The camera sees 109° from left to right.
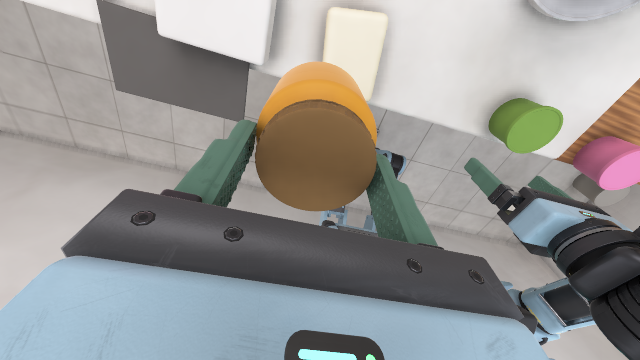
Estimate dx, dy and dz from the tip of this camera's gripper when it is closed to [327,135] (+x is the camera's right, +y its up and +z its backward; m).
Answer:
(0.008, 0.003, 0.039)

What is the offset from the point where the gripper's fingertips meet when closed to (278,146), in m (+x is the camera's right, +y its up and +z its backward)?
(-0.017, -0.002, 0.036)

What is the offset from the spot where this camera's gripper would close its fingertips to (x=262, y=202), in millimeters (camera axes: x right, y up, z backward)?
(-381, -170, -1403)

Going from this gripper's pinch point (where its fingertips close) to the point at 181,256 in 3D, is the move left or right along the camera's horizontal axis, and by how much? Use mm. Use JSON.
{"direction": "left", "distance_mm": 26}

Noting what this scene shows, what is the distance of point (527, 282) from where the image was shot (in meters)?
1.66

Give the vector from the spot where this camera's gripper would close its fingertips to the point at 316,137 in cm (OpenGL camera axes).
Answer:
(0.2, 0.2, 3.9)

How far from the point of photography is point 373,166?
0.12 metres

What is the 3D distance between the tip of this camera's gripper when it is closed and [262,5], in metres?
0.40

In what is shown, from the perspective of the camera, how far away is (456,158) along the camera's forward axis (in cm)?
152.5

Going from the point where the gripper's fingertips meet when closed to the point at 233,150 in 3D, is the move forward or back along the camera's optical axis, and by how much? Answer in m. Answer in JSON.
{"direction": "back", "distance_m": 0.042}

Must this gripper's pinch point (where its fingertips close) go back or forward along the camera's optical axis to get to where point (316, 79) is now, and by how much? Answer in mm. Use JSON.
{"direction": "back", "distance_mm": 27}

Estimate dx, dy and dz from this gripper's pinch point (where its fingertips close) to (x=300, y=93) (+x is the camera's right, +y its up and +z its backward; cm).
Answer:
(-0.6, 2.7, 3.0)

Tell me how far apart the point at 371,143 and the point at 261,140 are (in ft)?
0.18

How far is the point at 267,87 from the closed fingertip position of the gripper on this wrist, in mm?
1249

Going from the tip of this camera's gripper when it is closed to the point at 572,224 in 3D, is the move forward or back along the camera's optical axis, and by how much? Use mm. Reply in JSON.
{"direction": "forward", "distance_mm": 92}

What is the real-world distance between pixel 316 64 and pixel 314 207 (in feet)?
0.32

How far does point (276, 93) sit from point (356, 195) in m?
0.07

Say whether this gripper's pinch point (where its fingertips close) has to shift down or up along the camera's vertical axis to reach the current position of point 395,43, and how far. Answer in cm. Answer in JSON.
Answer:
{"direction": "up", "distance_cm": 27.7}

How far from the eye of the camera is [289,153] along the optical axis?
0.12m

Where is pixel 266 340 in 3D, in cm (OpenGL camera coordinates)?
(-1.0, -2.9, -4.1)
